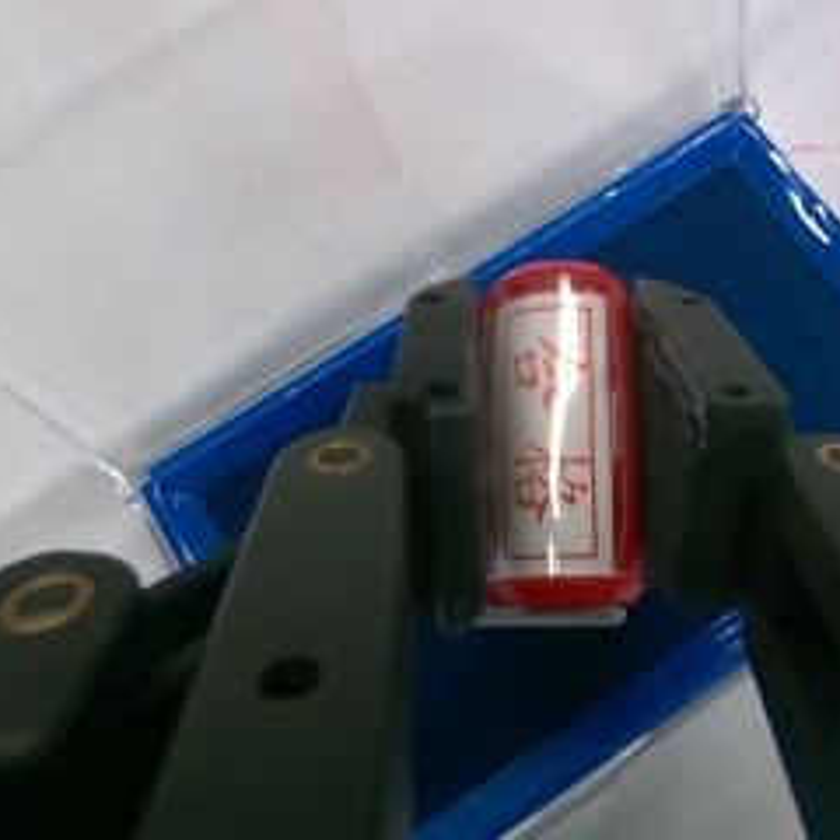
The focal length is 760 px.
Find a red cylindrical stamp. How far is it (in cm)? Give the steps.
Pixel: (554, 309)
Edges: (560, 263), (565, 610)
Span in pixels = sqrt((565 - 560)^2 + (610 - 263)^2) = 347 px
Actual span ≈ 4.8 cm
Depth = focal length * actual span / span in pixels = 760 * 4.8 / 347 = 10.5 cm
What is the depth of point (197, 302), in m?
0.158
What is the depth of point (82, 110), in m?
0.171
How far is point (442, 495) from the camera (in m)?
0.086
